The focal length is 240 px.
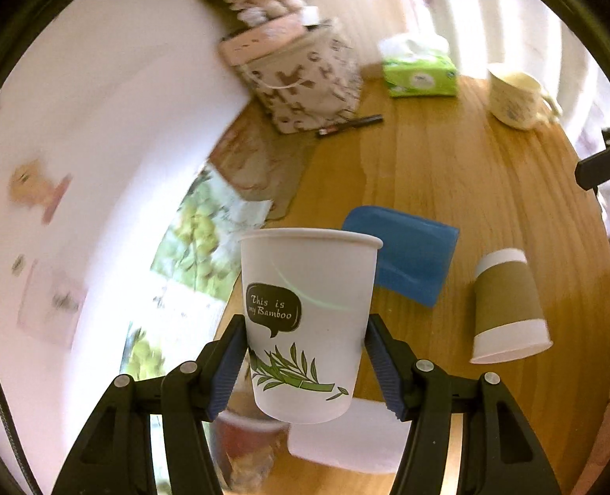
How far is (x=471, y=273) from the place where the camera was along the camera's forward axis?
199mm

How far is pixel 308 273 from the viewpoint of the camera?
0.292 ft

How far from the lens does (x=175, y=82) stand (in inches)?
8.69

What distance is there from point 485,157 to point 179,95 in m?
0.409

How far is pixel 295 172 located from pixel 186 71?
8.96 inches

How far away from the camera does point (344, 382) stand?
95mm

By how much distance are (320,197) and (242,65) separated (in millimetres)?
243

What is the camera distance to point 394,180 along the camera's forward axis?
284mm

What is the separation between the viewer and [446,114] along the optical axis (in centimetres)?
30.0

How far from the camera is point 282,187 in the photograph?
1.155 ft

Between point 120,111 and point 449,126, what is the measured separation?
43.7cm

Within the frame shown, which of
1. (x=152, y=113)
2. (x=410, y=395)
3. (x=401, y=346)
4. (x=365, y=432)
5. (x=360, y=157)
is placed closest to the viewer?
(x=410, y=395)

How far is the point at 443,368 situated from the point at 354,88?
0.452m

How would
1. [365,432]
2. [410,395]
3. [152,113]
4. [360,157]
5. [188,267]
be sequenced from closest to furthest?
[410,395], [365,432], [152,113], [188,267], [360,157]

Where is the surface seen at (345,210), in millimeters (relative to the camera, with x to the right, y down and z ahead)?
(50, -46, 293)

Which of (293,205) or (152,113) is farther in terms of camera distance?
(293,205)

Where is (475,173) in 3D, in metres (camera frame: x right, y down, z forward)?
(0.216, -0.096, 0.240)

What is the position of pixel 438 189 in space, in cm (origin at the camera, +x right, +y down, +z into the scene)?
(16.0, -7.2, 25.4)

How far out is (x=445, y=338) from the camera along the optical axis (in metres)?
0.185

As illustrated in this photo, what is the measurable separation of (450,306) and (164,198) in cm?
33.0

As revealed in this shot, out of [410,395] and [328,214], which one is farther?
[328,214]

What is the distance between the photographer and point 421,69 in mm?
282

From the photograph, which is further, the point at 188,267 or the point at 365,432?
the point at 188,267
